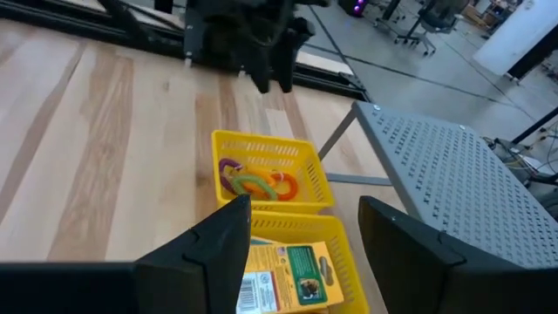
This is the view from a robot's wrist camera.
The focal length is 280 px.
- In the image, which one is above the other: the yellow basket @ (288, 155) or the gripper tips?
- the yellow basket @ (288, 155)
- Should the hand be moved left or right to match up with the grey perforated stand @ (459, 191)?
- right
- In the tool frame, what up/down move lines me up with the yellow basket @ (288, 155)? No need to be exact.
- down by 9 cm
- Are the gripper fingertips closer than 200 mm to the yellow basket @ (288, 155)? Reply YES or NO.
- NO
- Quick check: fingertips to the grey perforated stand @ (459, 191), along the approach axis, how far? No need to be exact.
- 18 cm
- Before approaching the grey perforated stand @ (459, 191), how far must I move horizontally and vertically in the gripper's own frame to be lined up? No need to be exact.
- right by 19 cm, down by 9 cm
